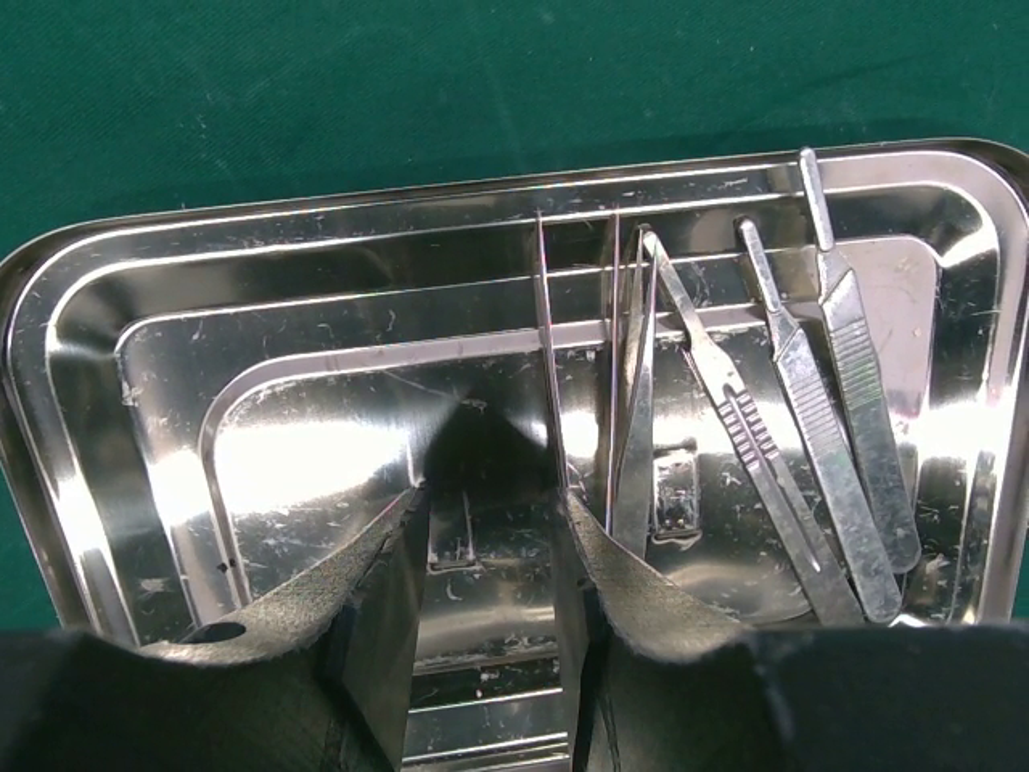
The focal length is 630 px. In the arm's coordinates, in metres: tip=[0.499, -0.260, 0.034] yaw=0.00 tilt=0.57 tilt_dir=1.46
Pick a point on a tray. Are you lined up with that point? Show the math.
Tray: pixel (233, 378)
Going straight down, the gripper lands at: (488, 476)
Offset right in the image ≈ -0.059 m
Offset up in the image ≈ 0.026 m
Image right, in the arm's axes = (cos(yaw), sin(yaw)) = (cos(0.00), sin(0.00)) = (1.000, 0.000)
Image up, in the arm's axes = (-sin(yaw), cos(yaw)) = (0.000, 1.000)
Move = offset right × image right + offset up × image up = -0.059 × (1.000, 0.000) + 0.026 × (0.000, 1.000) = (-0.059, 0.026) m
Goal = tip + move = (0.499, -0.260) + (-0.059, 0.026) = (0.440, -0.234) m
Distance to move = √((-0.059)² + 0.026²) = 0.064 m
Lined up (within 0.02 m)? 0.064 ≥ 0.02, so no
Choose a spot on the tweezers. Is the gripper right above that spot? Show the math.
Tweezers: pixel (856, 361)
Going straight down, the gripper lands at: (488, 476)
Offset right in the image ≈ 0.091 m
Offset up in the image ≈ 0.030 m
Image right, in the arm's axes = (cos(yaw), sin(yaw)) = (cos(0.00), sin(0.00)) = (1.000, 0.000)
Image up, in the arm's axes = (-sin(yaw), cos(yaw)) = (0.000, 1.000)
Move = offset right × image right + offset up × image up = 0.091 × (1.000, 0.000) + 0.030 × (0.000, 1.000) = (0.091, 0.030) m
Goal = tip + move = (0.499, -0.260) + (0.091, 0.030) = (0.590, -0.230) m
Distance to move = √(0.091² + 0.030²) = 0.096 m
Lined up (within 0.02 m)? 0.096 ≥ 0.02, so no
